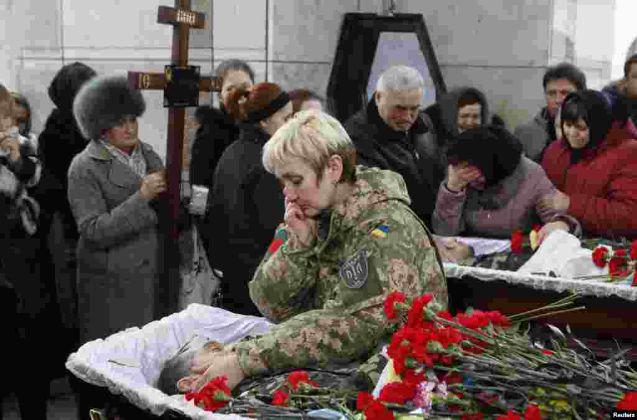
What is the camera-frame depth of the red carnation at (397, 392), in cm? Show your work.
Opposite edges: (380, 391), (415, 393)
Physical size across the view ≈ 8.6 cm
Size in the image = √((415 − 380)² + (393 − 391)²) = 35 px
Focal length ≈ 900 px
Depth = focal length × physical size ÷ size in the image = 900 × 8.6 ÷ 35 = 221.1 cm
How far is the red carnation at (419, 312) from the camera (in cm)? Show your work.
Opposite edges: (419, 296), (419, 325)
Physical size across the view ≈ 7.2 cm
Size in the image = 325 − 296 = 29 px
Depth = focal length × physical size ÷ size in the image = 900 × 7.2 ÷ 29 = 223.4 cm
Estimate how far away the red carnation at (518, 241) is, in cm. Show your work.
Opposite edges: (518, 230), (515, 253)
Physical size across the view ≈ 11.3 cm
Size in the image = √((518 − 515)² + (253 − 230)²) = 23 px
Depth = focal length × physical size ÷ size in the image = 900 × 11.3 ÷ 23 = 442.2 cm
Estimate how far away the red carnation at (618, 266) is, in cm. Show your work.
Opposite edges: (607, 269), (628, 269)
Physical size across the view ≈ 8.9 cm
Size in the image = 628 − 607 = 21 px
Depth = focal length × physical size ÷ size in the image = 900 × 8.9 ÷ 21 = 381.4 cm
